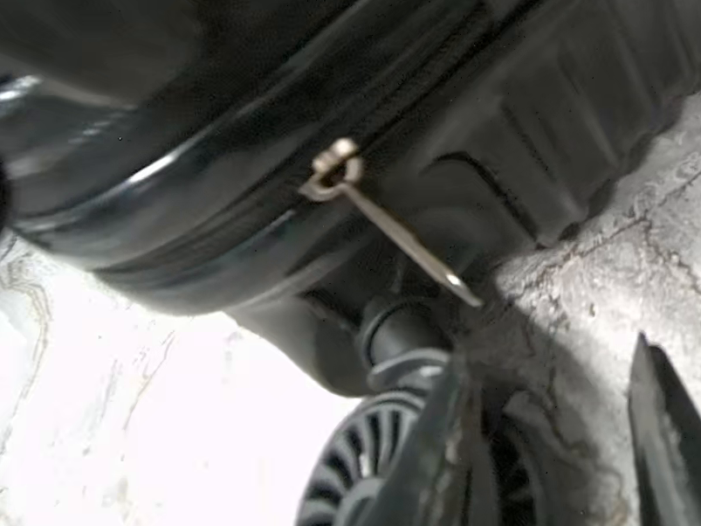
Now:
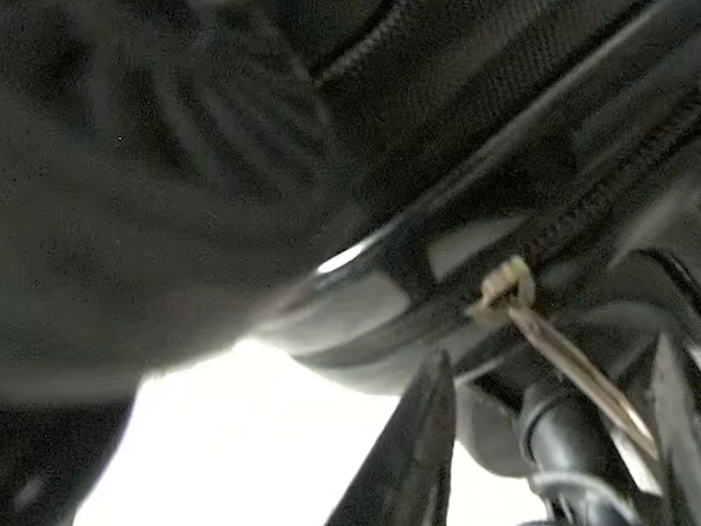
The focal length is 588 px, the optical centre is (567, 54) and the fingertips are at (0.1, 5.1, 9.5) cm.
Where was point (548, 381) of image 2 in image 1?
[384, 296]
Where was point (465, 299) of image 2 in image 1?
[299, 175]
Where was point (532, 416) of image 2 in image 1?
[372, 327]
